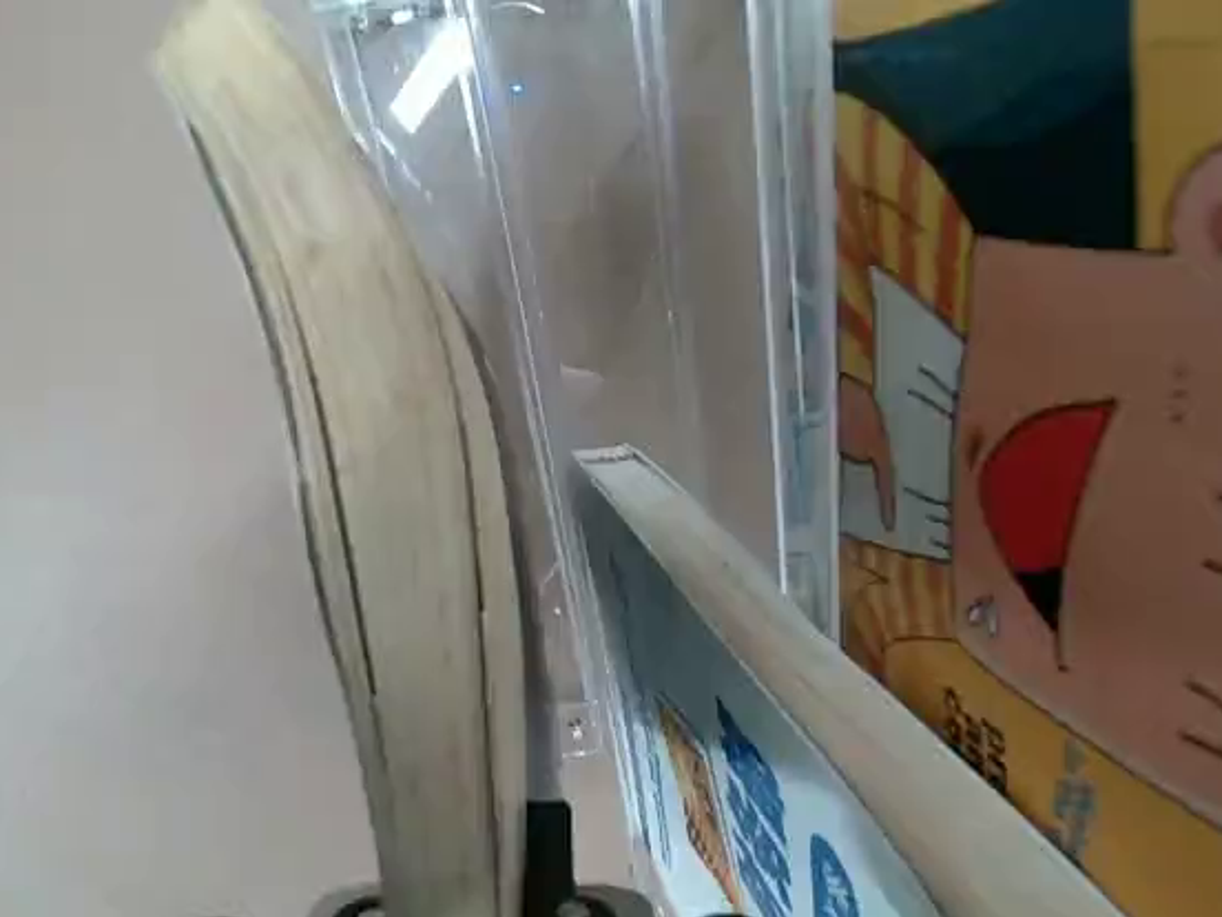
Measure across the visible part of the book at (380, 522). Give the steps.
Actual span: about 2.2 cm
Opposite edges: (308, 540), (504, 493)
Apparent span = sqrt((504 - 308)^2 + (540 - 493)^2) = 202 px
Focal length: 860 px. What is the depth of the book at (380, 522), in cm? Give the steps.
Depth = focal length * actual span / apparent span = 860 * 2.2 / 202 = 9.4 cm
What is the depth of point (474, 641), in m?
0.095
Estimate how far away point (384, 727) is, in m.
0.093
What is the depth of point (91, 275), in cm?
32.7
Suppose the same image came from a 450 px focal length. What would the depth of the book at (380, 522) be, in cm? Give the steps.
Depth = focal length * actual span / apparent span = 450 * 2.2 / 202 = 4.9 cm
